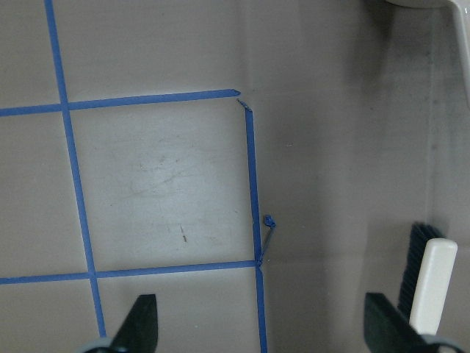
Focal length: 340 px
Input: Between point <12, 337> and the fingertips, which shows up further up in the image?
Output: the fingertips
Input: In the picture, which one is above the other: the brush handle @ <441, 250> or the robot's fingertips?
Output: the brush handle @ <441, 250>
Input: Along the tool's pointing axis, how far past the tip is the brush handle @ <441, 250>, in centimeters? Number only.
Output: 26.2
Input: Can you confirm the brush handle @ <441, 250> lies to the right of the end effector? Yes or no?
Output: yes
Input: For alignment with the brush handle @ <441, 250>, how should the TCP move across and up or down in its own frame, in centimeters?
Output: right 24.2 / down 6.3
